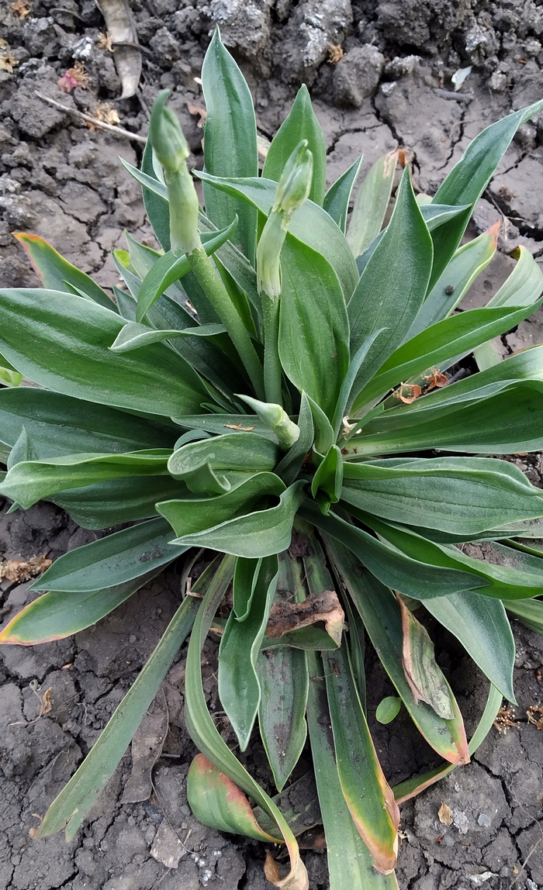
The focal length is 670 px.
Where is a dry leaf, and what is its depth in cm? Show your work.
Pixel: (423, 666)
Opposite edges: (396, 594), (444, 719)
Span in the image = √((444 - 396)² + (719 - 594)²) = 134 px
Real span ≈ 7.5 cm
Depth = focal length · real span / span in the image = 670 · 7.5 / 134 = 37.5 cm
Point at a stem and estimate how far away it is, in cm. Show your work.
Pixel: (228, 315)
Opposite edges: (196, 250), (264, 397)
Span in the image = √((264 - 196)² + (397 - 250)²) = 162 px
Real span ≈ 8.0 cm
Depth = focal length · real span / span in the image = 670 · 8.0 / 162 = 33.1 cm
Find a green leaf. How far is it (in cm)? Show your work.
Pixel: (115, 732)
Opposite edges: (44, 836), (196, 600)
Span in the image = √((196 - 44)² + (836 - 600)²) = 281 px
Real span ≈ 16.1 cm
Depth = focal length · real span / span in the image = 670 · 16.1 / 281 = 38.4 cm
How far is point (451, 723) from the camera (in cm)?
36.6
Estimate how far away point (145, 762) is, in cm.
41.0
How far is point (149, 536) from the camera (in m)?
0.415
